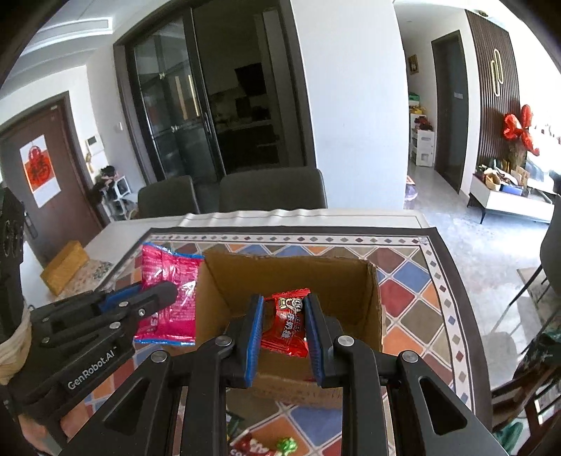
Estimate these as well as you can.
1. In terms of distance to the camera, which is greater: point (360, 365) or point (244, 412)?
point (244, 412)
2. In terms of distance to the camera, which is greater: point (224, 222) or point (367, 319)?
point (224, 222)
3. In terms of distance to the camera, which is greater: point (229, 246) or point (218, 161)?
point (218, 161)
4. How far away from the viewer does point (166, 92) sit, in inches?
49.0 in
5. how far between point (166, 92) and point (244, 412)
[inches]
77.8 in
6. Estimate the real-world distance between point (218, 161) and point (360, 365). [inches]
66.4 in
